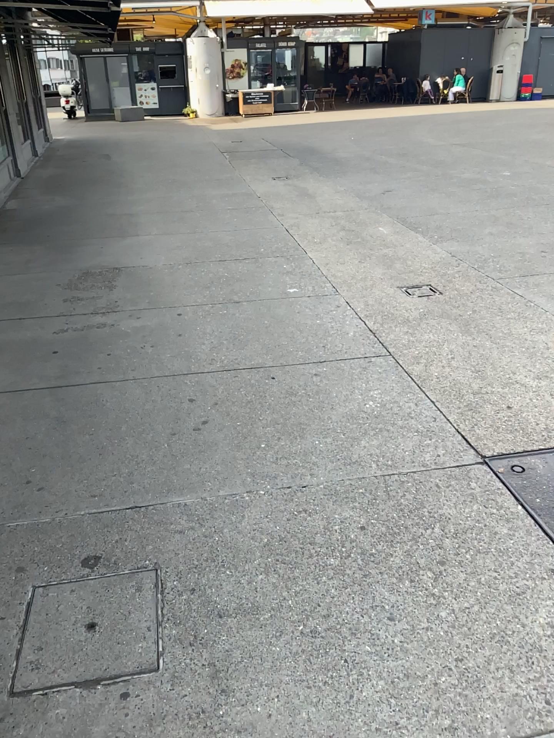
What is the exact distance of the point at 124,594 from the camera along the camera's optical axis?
1.99 meters

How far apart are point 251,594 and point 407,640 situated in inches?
19.7

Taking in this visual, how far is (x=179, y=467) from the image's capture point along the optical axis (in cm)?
264

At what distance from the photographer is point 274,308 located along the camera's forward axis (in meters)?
4.39

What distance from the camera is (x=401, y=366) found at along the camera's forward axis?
352 centimetres

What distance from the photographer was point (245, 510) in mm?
2371

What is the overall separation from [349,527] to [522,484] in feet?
2.47

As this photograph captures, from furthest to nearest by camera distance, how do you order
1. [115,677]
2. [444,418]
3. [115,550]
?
[444,418] → [115,550] → [115,677]

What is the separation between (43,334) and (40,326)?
171 millimetres

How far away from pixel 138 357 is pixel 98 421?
748mm

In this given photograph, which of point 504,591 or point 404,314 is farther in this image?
point 404,314

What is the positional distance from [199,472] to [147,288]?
2.57 m

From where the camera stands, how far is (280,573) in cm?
206

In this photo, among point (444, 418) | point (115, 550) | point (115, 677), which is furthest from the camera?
point (444, 418)

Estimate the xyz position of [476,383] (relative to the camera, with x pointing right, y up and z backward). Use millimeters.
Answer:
(1076, -121, -3305)

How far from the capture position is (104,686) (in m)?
1.69

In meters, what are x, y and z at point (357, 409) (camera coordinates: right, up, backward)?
(0.41, -0.24, -3.07)

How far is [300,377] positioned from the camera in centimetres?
340

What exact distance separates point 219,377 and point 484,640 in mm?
1994

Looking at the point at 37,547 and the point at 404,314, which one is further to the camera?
the point at 404,314

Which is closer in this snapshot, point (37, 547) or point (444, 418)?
point (37, 547)

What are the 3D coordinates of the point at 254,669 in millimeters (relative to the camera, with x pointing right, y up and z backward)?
(-61, -864, -1725)

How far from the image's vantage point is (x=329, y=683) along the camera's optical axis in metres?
1.68
